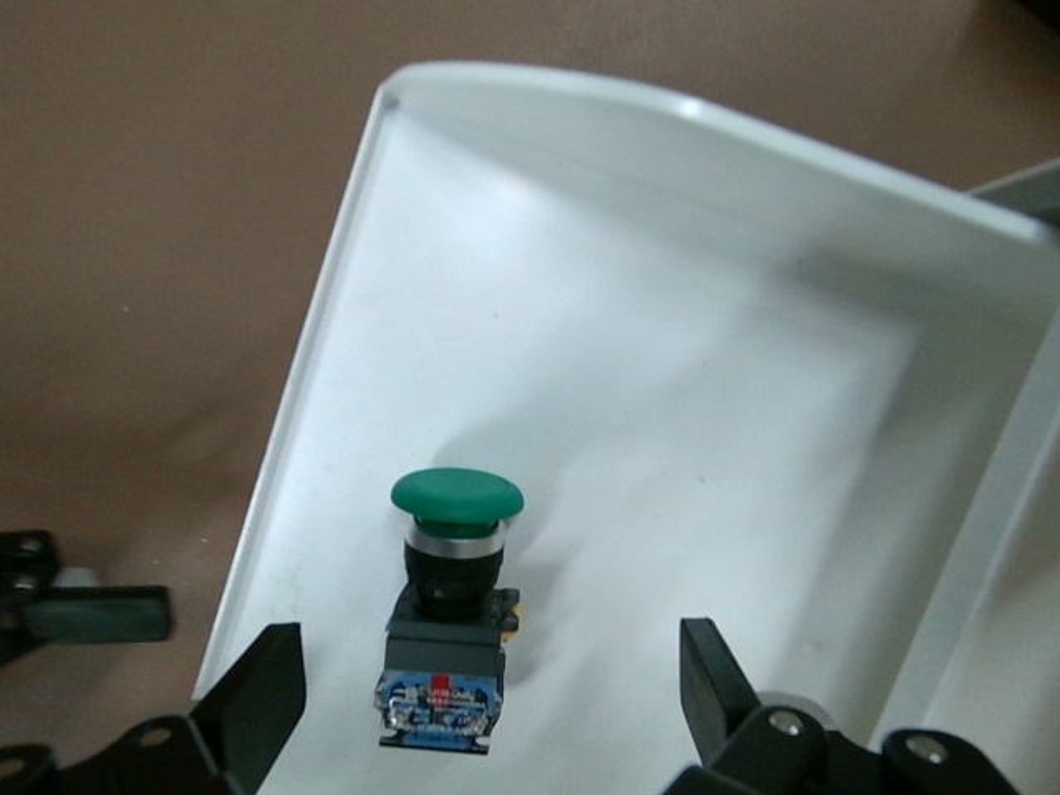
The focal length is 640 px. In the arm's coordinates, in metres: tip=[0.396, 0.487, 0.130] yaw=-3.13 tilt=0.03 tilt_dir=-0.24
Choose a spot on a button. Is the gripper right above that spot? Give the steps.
Button: at (456, 572)
Going straight down, the gripper lands at: (499, 588)
Error right in the image: about -0.012 m
Error up in the image: about 0.008 m
Image right, in the arm's axes = (cos(yaw), sin(yaw)) = (cos(-3.13), sin(-3.13)) = (-1.000, -0.012)
Image up, in the arm's axes = (-sin(yaw), cos(yaw)) = (0.012, -1.000)
Move = error right * image right + error up * image up = -0.012 * (-1.000, -0.012) + 0.008 * (0.012, -1.000) = (0.012, -0.008) m
Target = tip + move = (0.396, 0.487) + (0.012, -0.008) = (0.408, 0.479) m
Distance to move = sqrt(0.012^2 + (-0.008)^2) = 0.014 m
Lined up (within 0.02 m)? 0.014 < 0.02, so yes
